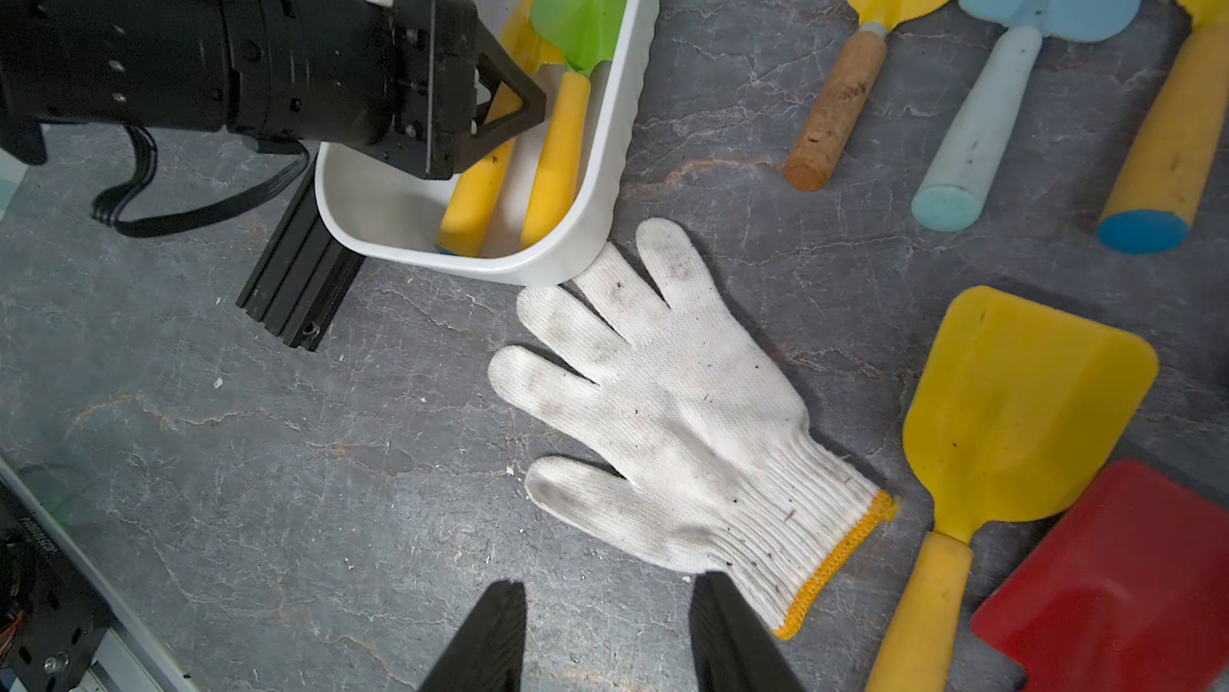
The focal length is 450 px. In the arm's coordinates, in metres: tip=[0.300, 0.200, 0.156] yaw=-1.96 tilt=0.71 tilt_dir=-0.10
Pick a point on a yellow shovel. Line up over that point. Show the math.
Yellow shovel: at (1034, 384)
Where the gripper would land: (675, 524)
Offset right in the image ~ 0.159 m
Offset up in the image ~ 0.062 m
Image right, in the arm's axes = (cos(yaw), sin(yaw)) = (cos(-1.96), sin(-1.96)) = (-0.379, -0.925)
Image up, in the arm's axes = (-sin(yaw), cos(yaw)) = (0.925, -0.379)
Move = offset right * image right + offset up * image up = 0.159 * (-0.379, -0.925) + 0.062 * (0.925, -0.379) = (-0.003, -0.171) m
Target = tip + move = (0.300, 0.200) + (-0.003, -0.171) = (0.297, 0.029) m
Length of the move = sqrt((-0.003)**2 + (-0.171)**2) = 0.171 m
Lined up before the move (within 0.02 m)? 0.171 >= 0.02, so no
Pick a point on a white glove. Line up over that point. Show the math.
White glove: at (733, 497)
Where the gripper would land: (675, 524)
Offset right in the image ~ 0.028 m
Offset up in the image ~ 0.013 m
Image right, in the arm's axes = (cos(yaw), sin(yaw)) = (cos(-1.96), sin(-1.96)) = (-0.379, -0.925)
Image up, in the arm's axes = (-sin(yaw), cos(yaw)) = (0.925, -0.379)
Move = offset right * image right + offset up * image up = 0.028 * (-0.379, -0.925) + 0.013 * (0.925, -0.379) = (0.001, -0.031) m
Target = tip + move = (0.300, 0.200) + (0.001, -0.031) = (0.301, 0.169) m
Length of the move = sqrt(0.001**2 + (-0.031)**2) = 0.031 m
Lined up before the move (within 0.02 m)? 0.031 >= 0.02, so no
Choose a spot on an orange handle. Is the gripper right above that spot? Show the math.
Orange handle: at (814, 156)
Where the gripper would land: (675, 524)
Offset right in the image ~ 0.072 m
Offset up in the image ~ 0.162 m
Image right, in the arm's axes = (cos(yaw), sin(yaw)) = (cos(-1.96), sin(-1.96)) = (-0.379, -0.925)
Image up, in the arm's axes = (-sin(yaw), cos(yaw)) = (0.925, -0.379)
Move = offset right * image right + offset up * image up = 0.072 * (-0.379, -0.925) + 0.162 * (0.925, -0.379) = (0.123, -0.128) m
Target = tip + move = (0.300, 0.200) + (0.123, -0.128) = (0.423, 0.072) m
Length of the move = sqrt(0.123**2 + (-0.128)**2) = 0.178 m
Lined up (within 0.02 m)? 0.178 >= 0.02, so no
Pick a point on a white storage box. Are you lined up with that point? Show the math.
White storage box: at (381, 209)
Where the gripper would land: (675, 524)
Offset right in the image ~ -0.176 m
Offset up in the image ~ 0.168 m
Image right, in the arm's axes = (cos(yaw), sin(yaw)) = (cos(-1.96), sin(-1.96)) = (-0.379, -0.925)
Image up, in the arm's axes = (-sin(yaw), cos(yaw)) = (0.925, -0.379)
Move = offset right * image right + offset up * image up = -0.176 * (-0.379, -0.925) + 0.168 * (0.925, -0.379) = (0.222, 0.099) m
Target = tip + move = (0.300, 0.200) + (0.222, 0.099) = (0.522, 0.299) m
Length of the move = sqrt(0.222**2 + 0.099**2) = 0.243 m
Lined up (within 0.02 m)? 0.243 >= 0.02, so no
